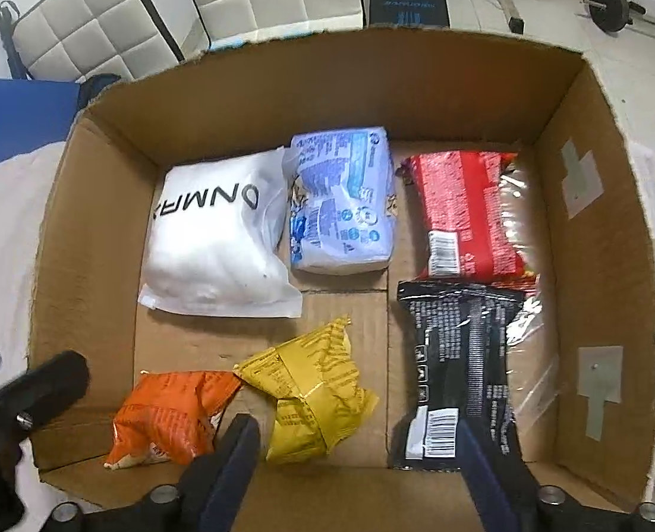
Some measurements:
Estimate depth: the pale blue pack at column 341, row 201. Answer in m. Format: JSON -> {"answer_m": 0.219}
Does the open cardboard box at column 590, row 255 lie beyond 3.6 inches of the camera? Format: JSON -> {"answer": true}
